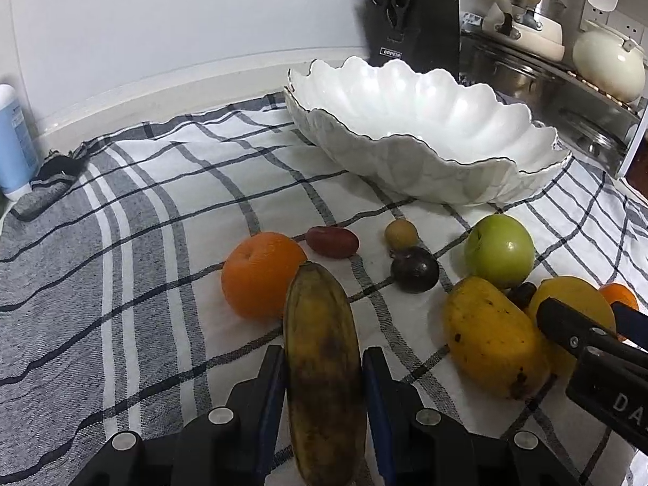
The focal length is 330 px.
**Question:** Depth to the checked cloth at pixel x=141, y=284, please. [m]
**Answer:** Depth: 0.187m.

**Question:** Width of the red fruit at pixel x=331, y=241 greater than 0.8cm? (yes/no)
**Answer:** yes

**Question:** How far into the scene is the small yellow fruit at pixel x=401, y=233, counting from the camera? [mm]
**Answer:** Estimated at 209mm.

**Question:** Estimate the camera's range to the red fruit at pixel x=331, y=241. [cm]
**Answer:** Looks like 20.5cm.

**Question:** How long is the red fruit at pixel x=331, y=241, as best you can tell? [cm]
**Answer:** Maybe 3.3cm.

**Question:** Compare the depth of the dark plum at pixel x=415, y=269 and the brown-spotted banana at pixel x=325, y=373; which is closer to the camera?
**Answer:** The brown-spotted banana sits closer.

